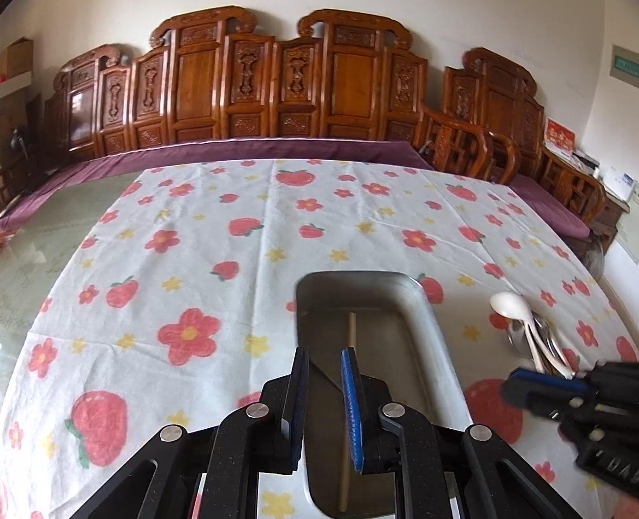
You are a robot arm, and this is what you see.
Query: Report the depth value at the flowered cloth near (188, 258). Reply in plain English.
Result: The distance between the lens and the flowered cloth near (188, 258) is 13.7 in.
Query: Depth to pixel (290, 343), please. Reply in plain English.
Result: Along the camera's viewing axis, pixel (290, 343) is 10.4 in out.
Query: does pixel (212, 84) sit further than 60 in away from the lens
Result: no
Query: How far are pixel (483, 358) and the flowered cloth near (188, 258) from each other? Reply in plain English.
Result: From pixel (483, 358) to the flowered cloth near (188, 258) it is 15.0 in.
